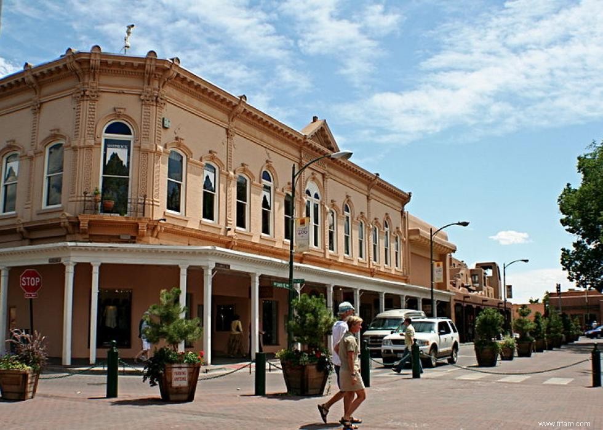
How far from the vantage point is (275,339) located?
1205 inches

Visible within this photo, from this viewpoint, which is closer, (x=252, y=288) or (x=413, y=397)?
(x=413, y=397)

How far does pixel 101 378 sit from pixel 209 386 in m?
3.67

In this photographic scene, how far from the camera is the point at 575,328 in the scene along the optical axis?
180 ft

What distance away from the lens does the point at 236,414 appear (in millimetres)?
11328

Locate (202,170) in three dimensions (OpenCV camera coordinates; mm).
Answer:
(-3830, -1708, 25141)

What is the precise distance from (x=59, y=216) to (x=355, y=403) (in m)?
15.9

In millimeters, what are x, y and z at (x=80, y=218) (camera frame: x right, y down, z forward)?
(-7366, 102, 21719)

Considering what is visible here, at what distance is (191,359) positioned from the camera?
13.1m

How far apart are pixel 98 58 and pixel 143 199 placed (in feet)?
16.8

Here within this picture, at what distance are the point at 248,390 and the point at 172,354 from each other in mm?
3289

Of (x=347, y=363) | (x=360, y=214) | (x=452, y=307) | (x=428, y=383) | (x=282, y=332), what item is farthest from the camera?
(x=452, y=307)

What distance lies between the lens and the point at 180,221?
23.8 meters

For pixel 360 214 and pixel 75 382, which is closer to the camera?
pixel 75 382

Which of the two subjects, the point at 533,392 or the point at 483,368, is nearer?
the point at 533,392

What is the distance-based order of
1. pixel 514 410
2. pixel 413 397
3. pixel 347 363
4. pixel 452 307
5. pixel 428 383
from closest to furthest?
pixel 347 363 < pixel 514 410 < pixel 413 397 < pixel 428 383 < pixel 452 307

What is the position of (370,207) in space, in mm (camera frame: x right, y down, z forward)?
(4199, -485, 39562)

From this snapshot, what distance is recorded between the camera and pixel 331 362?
14.6 meters

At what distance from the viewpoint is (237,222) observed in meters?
27.2

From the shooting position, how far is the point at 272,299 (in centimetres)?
3050

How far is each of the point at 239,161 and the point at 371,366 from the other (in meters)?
9.95

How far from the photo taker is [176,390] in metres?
13.0

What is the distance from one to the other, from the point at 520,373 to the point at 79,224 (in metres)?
15.0
